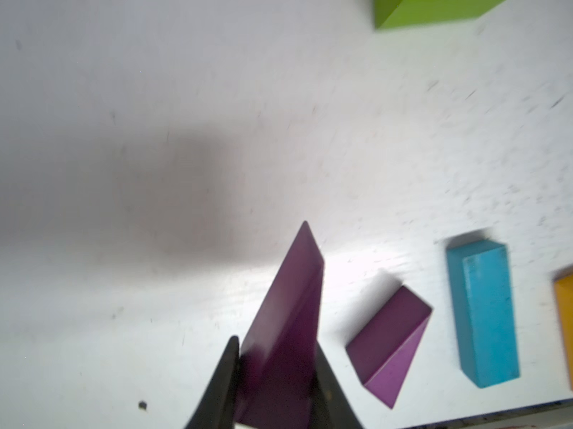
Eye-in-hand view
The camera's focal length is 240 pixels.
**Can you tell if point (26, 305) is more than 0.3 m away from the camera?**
no

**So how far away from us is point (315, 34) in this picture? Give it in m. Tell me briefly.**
0.137 m.

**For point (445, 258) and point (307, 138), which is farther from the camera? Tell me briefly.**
Point (445, 258), it's more distant.

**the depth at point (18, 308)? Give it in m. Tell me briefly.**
Around 0.142 m.

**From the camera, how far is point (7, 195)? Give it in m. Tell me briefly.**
Depth: 0.131 m.

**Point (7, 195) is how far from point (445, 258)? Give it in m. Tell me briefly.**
0.275 m

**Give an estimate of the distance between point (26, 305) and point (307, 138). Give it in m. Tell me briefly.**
0.202 m or so.

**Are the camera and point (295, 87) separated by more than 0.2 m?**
no

